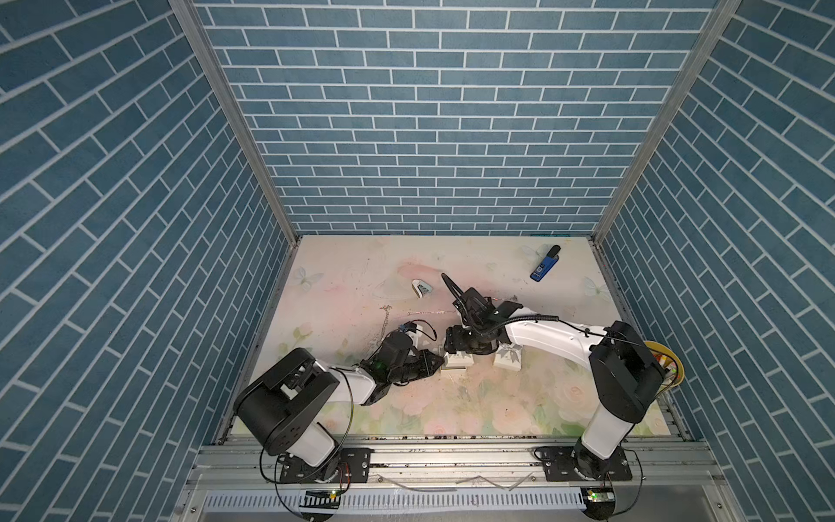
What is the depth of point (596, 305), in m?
1.06
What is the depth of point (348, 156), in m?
1.01
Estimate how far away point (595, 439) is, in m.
0.62
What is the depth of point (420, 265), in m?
1.16
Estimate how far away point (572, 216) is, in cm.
121.0
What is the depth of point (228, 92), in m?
0.84
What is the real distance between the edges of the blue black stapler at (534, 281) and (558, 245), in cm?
15.8
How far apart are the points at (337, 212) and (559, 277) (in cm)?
83.7
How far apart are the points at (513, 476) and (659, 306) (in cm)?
64.0
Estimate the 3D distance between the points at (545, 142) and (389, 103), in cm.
47.5
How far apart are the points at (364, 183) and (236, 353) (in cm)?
65.0
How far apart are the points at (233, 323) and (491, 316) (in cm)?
72.7
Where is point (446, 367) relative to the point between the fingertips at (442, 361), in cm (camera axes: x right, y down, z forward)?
1.1, 1.3, -1.6
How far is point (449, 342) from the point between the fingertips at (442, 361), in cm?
10.8
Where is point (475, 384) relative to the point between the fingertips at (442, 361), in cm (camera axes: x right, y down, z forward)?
9.2, 6.2, -0.4
